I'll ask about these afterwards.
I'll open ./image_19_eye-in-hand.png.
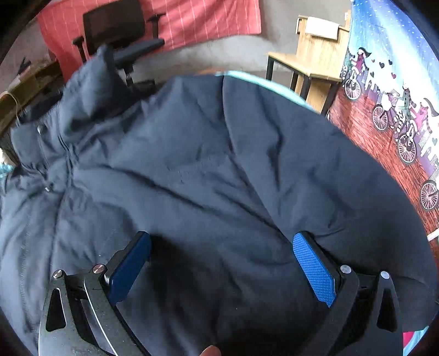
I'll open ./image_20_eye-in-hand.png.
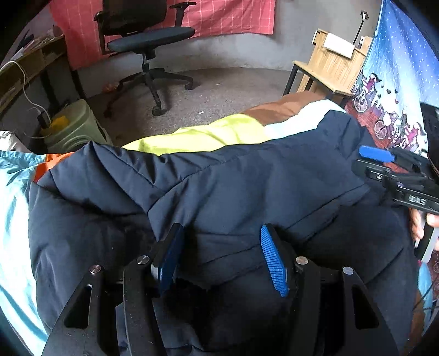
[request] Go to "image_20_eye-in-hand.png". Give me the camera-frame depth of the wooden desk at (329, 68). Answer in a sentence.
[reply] Looking through the camera, the wooden desk at (329, 68) is about 30.6 inches away.
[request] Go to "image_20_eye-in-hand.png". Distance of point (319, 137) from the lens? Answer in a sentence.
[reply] The distance between the lens and point (319, 137) is 7.1 inches.
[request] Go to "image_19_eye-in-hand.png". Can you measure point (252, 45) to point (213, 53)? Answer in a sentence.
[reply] Point (213, 53) lies at a distance from point (252, 45) of about 15.5 inches.
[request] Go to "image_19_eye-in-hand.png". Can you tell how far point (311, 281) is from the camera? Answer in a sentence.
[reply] From where the picture was taken, point (311, 281) is about 3.0 inches away.
